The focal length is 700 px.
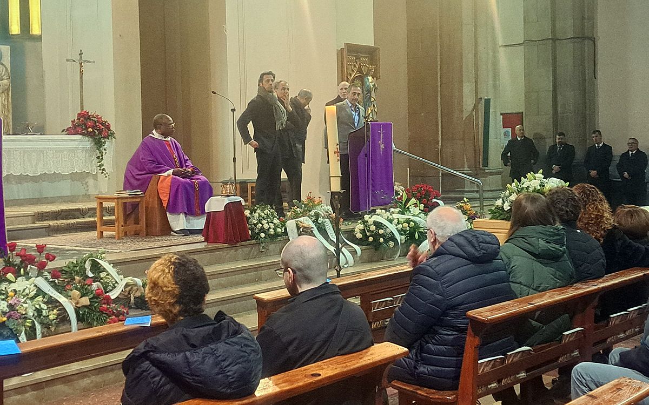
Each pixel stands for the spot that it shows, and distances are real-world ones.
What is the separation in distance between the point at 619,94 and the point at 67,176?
381 inches

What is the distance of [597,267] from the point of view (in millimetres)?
4016

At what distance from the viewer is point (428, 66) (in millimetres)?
12695

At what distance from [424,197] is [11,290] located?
5555 millimetres

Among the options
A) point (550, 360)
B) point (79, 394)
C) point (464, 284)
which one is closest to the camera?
point (464, 284)

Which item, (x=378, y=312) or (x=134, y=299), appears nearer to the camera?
(x=378, y=312)

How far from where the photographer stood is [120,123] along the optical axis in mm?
10586

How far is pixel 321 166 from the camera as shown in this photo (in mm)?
10227

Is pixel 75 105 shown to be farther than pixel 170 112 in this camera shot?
No

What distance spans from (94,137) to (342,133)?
314 centimetres

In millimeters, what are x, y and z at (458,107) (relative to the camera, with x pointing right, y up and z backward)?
(2371, 1684, -12414)

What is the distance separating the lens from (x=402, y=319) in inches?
120

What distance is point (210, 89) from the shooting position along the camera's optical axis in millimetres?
11625

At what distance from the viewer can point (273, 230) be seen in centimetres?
714

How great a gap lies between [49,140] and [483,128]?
24.0 ft

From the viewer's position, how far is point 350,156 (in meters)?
8.84

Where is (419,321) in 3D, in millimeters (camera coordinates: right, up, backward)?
(404, -505, -2979)

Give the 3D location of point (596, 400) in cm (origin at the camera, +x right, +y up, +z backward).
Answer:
(85, -62, -220)

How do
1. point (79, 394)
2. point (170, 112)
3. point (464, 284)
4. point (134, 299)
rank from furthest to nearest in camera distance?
point (170, 112) > point (134, 299) > point (79, 394) > point (464, 284)

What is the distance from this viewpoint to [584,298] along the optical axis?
12.3 feet

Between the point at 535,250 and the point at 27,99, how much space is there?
835 cm

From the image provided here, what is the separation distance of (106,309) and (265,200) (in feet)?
13.0
